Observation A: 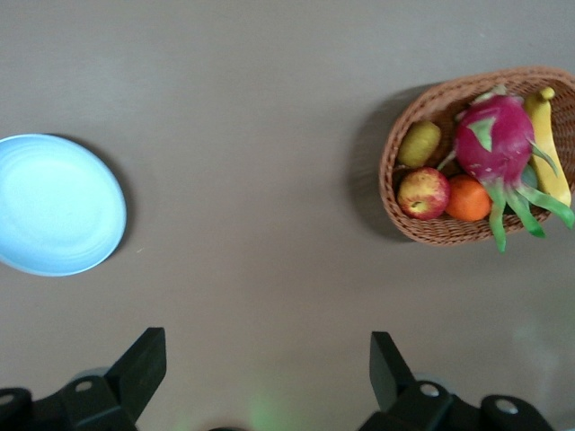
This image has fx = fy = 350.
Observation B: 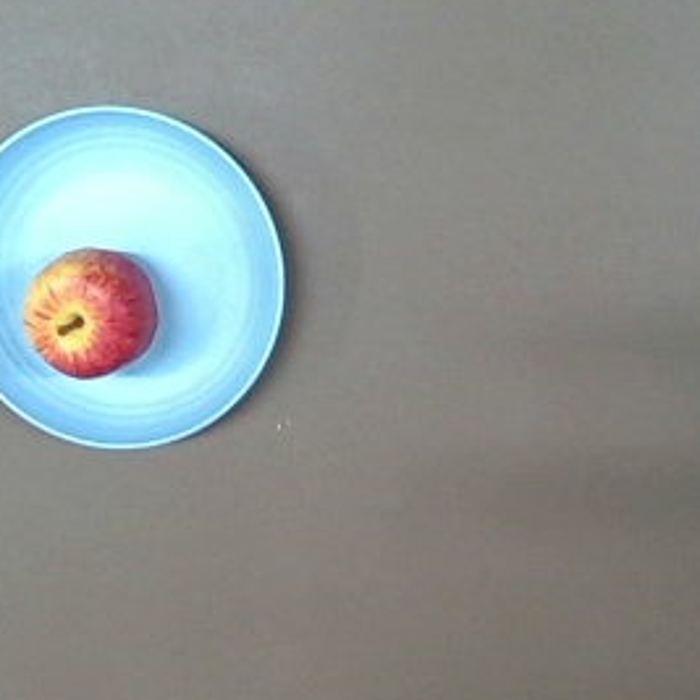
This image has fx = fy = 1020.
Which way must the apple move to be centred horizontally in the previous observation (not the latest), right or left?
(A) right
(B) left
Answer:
B
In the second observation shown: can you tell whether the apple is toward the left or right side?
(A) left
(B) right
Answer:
A
